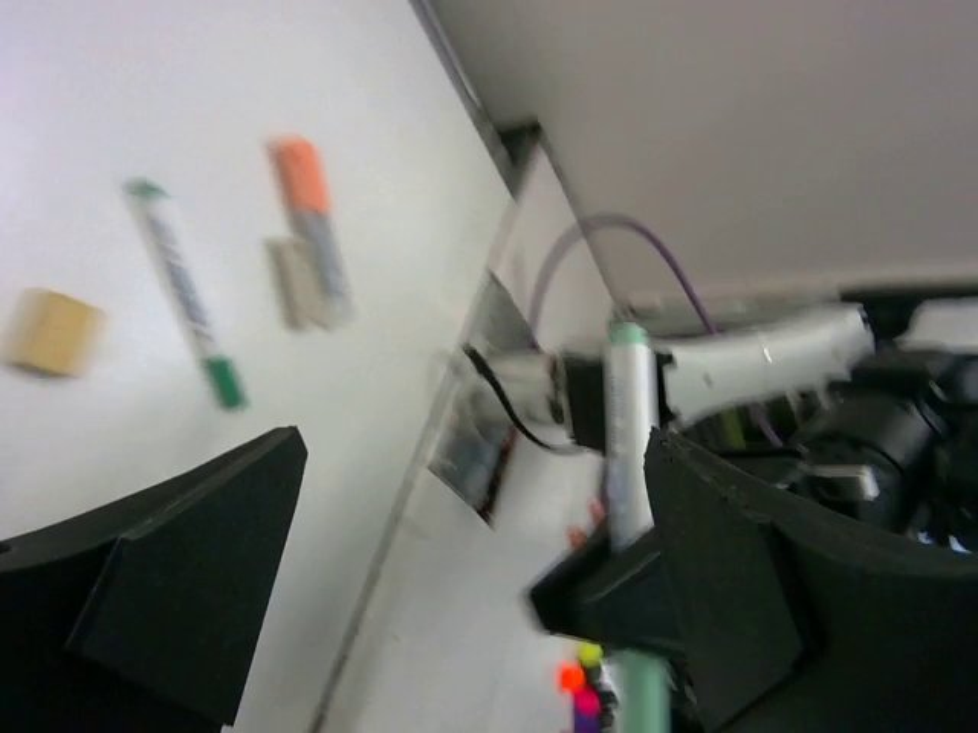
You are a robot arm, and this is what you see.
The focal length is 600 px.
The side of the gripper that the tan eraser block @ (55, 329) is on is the left.
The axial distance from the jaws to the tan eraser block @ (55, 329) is 9.2 cm.
